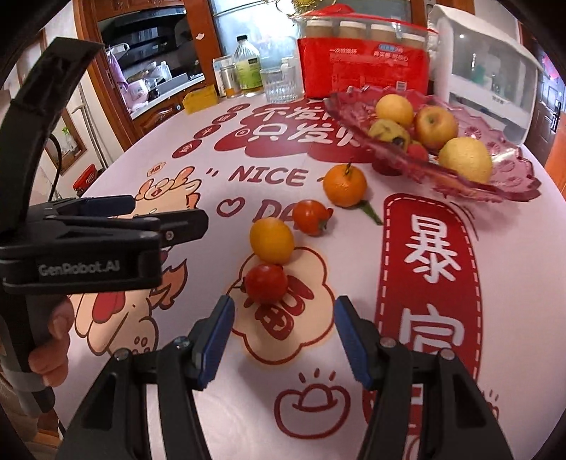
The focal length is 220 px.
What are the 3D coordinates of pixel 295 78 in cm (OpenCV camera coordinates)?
(2.7, -38.4, 39.4)

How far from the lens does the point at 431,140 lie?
205 mm

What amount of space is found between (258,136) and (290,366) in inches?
12.46

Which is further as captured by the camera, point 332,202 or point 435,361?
point 332,202

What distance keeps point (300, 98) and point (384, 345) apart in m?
0.521

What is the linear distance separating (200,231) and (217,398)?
0.110 meters

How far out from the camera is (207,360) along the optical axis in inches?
2.72

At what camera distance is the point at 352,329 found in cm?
8.7

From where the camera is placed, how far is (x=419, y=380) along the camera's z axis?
2.39 inches

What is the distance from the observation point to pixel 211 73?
539 millimetres

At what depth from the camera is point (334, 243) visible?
17.0cm

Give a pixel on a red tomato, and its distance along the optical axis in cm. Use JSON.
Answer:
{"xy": [265, 283], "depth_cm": 13.4}

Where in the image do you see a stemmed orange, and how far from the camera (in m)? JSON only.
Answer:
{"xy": [345, 185], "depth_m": 0.169}

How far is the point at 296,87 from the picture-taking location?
41.2 cm

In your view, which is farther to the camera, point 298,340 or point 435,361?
point 298,340

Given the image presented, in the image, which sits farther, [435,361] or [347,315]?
[347,315]

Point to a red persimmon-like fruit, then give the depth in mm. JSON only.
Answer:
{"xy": [311, 217], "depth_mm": 163}

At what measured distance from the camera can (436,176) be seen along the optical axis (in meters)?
0.116

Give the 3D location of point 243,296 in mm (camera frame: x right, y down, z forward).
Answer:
(-30, 39, 154)

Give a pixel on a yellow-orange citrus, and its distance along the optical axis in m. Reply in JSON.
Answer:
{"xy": [271, 241], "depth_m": 0.151}

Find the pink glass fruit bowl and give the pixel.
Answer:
(495, 184)

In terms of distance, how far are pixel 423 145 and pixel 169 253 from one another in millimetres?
334
